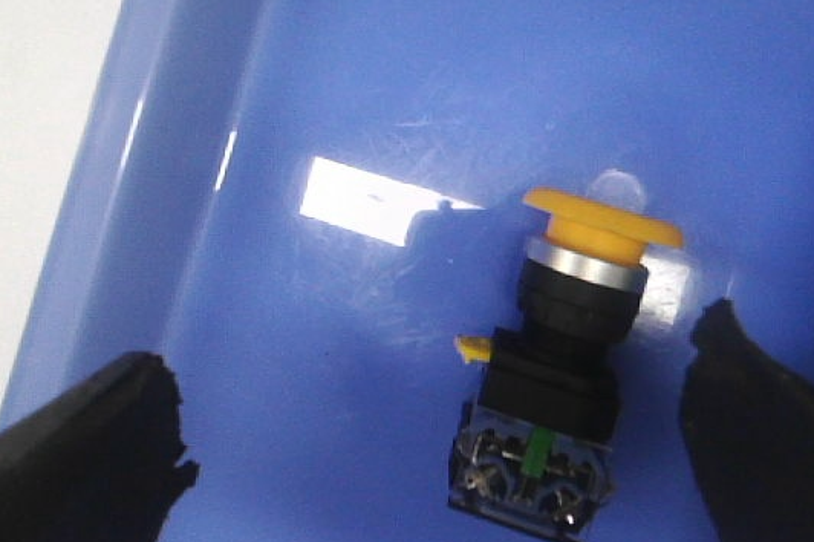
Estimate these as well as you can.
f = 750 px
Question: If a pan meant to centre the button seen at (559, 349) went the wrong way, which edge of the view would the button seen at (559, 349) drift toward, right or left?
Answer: Right

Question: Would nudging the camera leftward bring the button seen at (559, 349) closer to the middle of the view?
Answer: No

